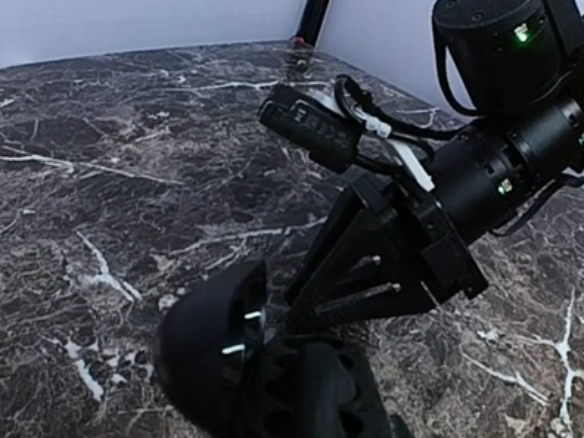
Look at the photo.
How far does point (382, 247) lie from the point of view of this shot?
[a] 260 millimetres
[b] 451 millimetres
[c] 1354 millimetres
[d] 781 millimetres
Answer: [a] 260 millimetres
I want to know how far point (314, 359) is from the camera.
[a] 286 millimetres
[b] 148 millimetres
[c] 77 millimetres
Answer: [c] 77 millimetres
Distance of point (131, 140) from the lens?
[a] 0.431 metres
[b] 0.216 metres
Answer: [a] 0.431 metres
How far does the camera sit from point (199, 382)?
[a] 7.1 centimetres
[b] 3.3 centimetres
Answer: [a] 7.1 centimetres
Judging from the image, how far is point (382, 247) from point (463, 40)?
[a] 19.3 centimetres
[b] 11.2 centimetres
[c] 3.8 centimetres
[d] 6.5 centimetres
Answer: [b] 11.2 centimetres
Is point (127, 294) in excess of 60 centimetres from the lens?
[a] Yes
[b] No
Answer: [b] No
